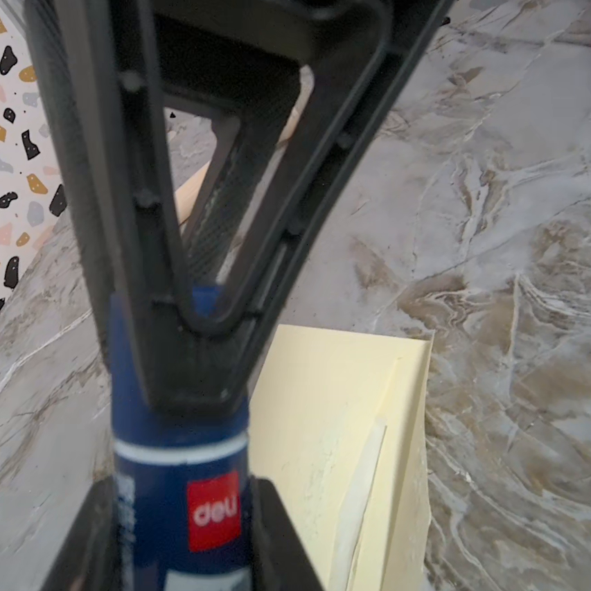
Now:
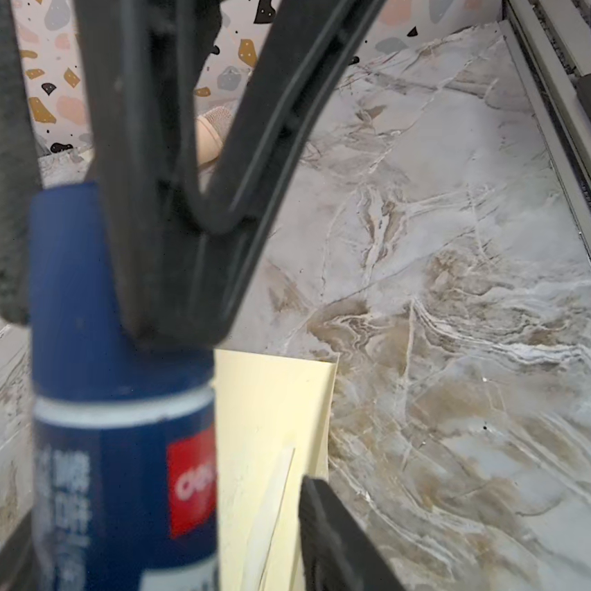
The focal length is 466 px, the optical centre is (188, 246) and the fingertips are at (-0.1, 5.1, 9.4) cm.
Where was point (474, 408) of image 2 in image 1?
out of view
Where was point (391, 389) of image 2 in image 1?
[493, 368]
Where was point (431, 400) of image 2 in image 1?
[540, 379]
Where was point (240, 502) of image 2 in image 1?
[331, 475]
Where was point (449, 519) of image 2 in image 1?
[562, 504]
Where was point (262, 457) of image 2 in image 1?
[352, 433]
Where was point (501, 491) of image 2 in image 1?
out of view
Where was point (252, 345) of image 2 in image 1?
[338, 322]
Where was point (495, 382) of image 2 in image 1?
out of view
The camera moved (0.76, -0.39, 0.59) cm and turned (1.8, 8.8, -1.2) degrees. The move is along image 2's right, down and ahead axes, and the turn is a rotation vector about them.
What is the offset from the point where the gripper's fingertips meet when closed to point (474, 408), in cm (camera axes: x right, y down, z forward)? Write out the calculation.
Same point in image 1: out of view, so can't triangulate
Depth by eye ≈ 25.7 cm
Right of the camera ≈ 15.8 cm
Down from the camera ≈ 8.3 cm
Offset = (right, down, depth) - fingertips = (15.8, 8.3, 25.7) - (-0.1, 5.1, 9.4) = (15.9, 3.2, 16.3) cm
Between the fingers? no
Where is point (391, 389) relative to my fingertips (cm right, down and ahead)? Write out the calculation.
Same point in image 1: (493, 368)
Lens distortion: small, but non-square pixels can throw off triangulation
Depth by eye ≈ 28.3 cm
Right of the camera ≈ 12.3 cm
Down from the camera ≈ 8.1 cm
Offset = (right, down, depth) - fingertips = (12.3, 8.1, 28.3) - (-0.1, 5.1, 9.4) = (12.4, 3.0, 18.9) cm
Between the fingers? no
